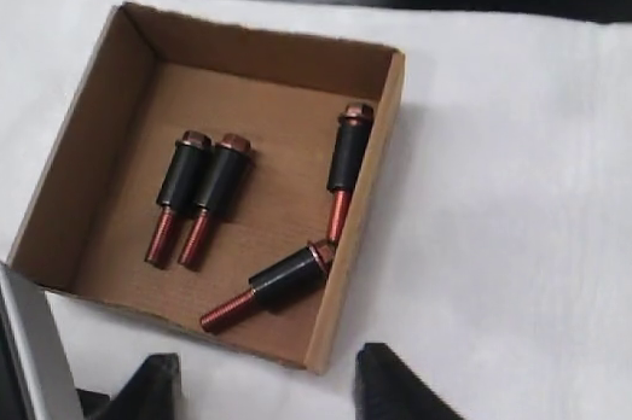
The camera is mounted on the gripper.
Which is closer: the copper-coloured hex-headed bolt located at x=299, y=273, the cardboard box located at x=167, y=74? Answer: The copper-coloured hex-headed bolt
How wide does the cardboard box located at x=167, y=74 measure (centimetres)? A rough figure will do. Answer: 15 cm
